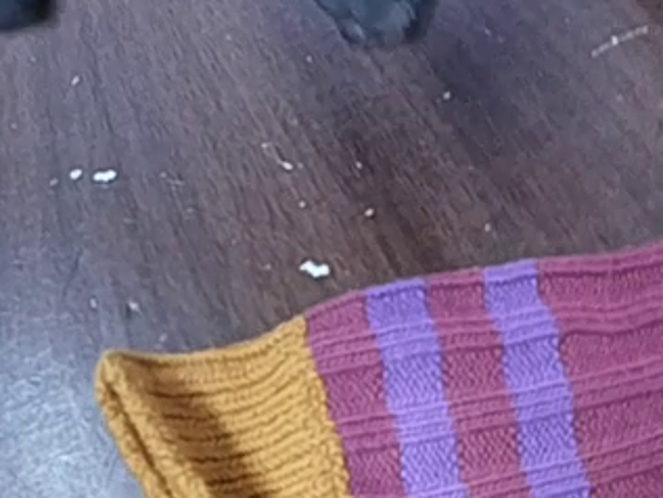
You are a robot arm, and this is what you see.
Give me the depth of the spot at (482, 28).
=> about 6.0 in
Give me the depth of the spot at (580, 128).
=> about 5.4 in
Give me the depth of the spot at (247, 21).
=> about 6.3 in
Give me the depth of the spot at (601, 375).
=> about 4.1 in
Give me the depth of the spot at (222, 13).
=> about 6.5 in
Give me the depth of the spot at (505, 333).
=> about 4.3 in
